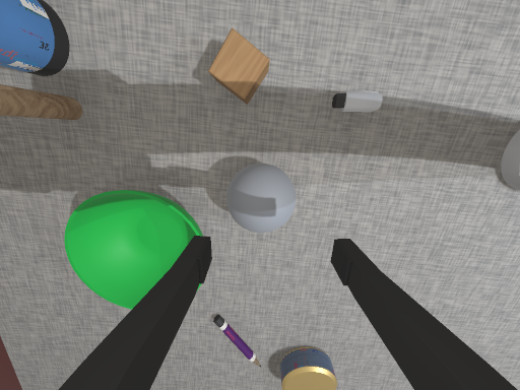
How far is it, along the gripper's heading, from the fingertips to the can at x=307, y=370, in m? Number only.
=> 0.087
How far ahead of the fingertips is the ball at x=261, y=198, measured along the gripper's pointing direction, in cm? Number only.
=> 5.8
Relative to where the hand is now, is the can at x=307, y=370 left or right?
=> right
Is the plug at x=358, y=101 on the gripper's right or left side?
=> right
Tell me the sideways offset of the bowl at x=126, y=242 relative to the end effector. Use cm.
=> left: 17.8
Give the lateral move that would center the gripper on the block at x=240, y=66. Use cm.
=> left: 2.3
